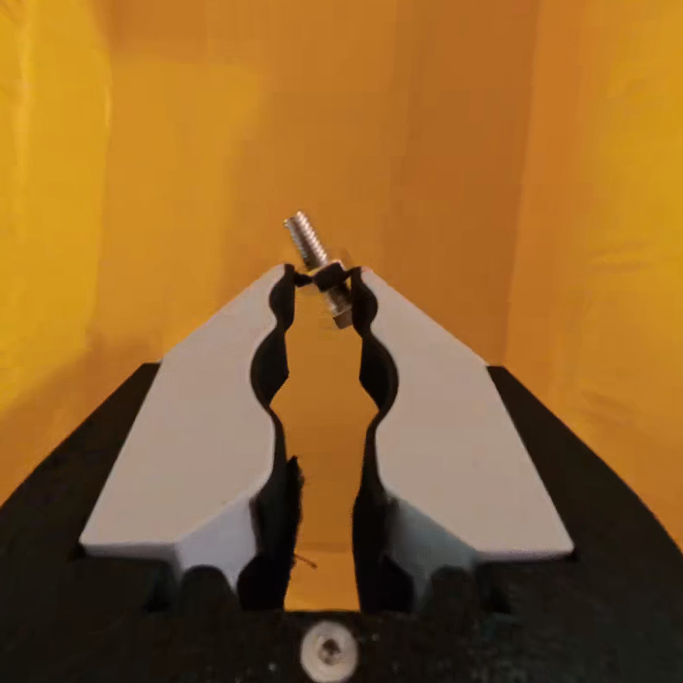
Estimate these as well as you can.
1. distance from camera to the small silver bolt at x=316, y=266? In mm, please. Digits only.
140
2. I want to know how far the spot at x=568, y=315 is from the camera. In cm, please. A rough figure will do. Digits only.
18
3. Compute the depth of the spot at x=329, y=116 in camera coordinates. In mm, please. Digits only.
209
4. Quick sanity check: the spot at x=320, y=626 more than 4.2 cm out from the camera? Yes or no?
Yes
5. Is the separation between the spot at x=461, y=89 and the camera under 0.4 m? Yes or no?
Yes
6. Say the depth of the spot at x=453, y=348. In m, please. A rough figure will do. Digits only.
0.10
